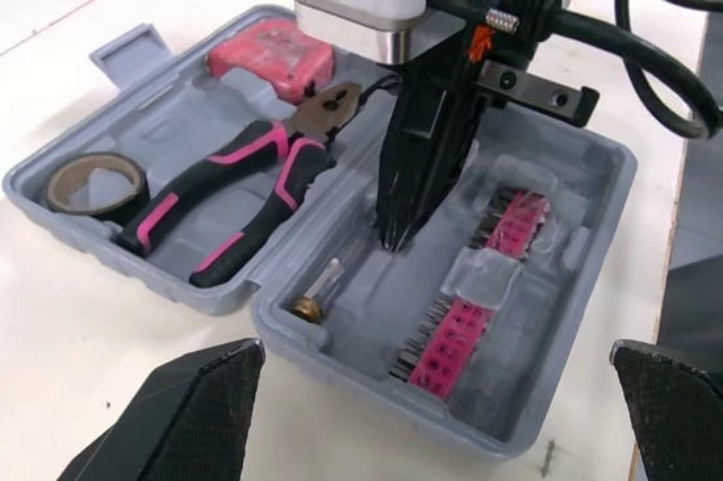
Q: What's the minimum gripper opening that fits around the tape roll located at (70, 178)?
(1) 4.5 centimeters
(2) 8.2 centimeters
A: (1)
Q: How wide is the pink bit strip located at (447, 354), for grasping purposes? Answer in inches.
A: 0.6 inches.
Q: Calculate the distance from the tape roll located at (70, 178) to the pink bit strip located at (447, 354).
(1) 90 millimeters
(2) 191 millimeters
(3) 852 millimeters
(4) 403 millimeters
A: (2)
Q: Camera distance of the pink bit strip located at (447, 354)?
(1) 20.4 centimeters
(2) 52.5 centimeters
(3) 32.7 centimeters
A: (1)
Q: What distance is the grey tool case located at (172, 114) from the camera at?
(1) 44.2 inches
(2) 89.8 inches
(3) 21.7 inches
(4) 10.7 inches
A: (4)
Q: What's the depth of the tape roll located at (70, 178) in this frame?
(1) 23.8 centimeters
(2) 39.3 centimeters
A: (1)
